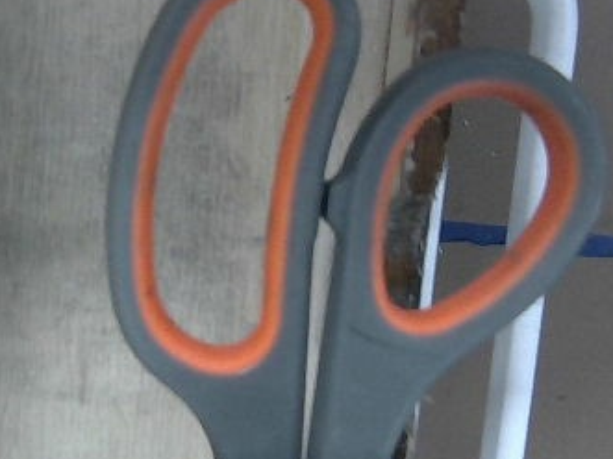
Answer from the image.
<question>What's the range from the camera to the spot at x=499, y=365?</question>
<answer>The camera is 23.2 cm from the spot at x=499, y=365.</answer>
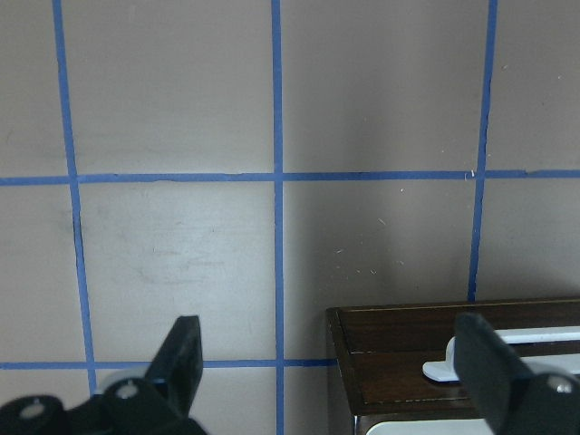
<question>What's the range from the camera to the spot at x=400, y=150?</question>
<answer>The camera is 49.5 cm from the spot at x=400, y=150.</answer>
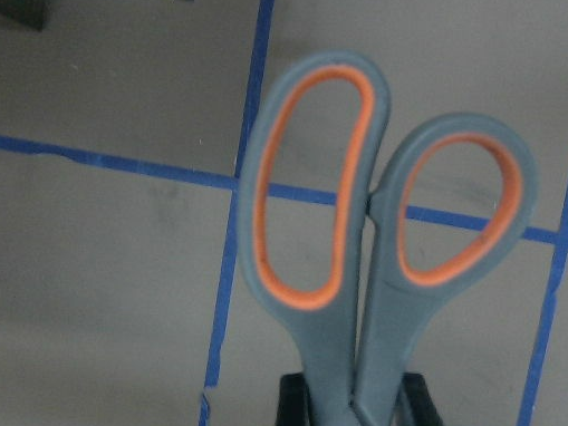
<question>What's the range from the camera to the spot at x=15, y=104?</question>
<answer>The camera is 38.5 cm from the spot at x=15, y=104.</answer>
